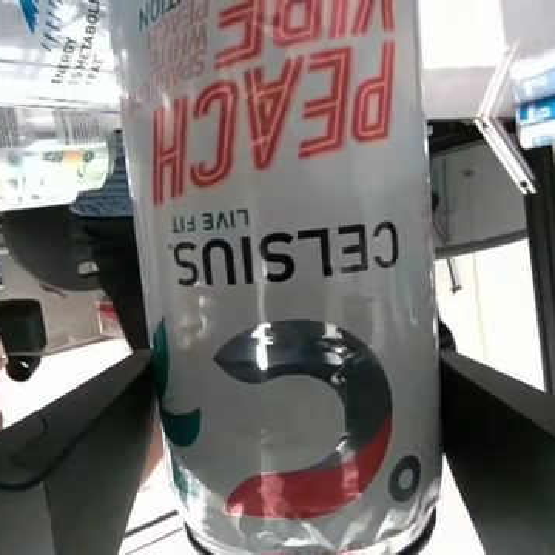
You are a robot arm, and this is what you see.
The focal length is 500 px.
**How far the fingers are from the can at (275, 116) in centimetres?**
5.7 cm.

